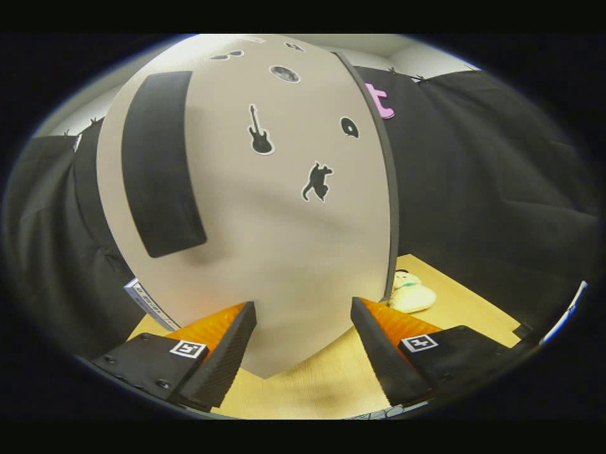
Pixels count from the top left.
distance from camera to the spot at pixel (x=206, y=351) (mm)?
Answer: 70
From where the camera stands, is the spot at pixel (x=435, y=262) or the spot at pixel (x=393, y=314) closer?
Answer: spot at pixel (x=393, y=314)
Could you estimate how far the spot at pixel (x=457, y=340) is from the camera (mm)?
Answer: 62
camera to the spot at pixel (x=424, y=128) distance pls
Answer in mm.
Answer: 747
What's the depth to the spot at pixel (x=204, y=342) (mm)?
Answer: 83
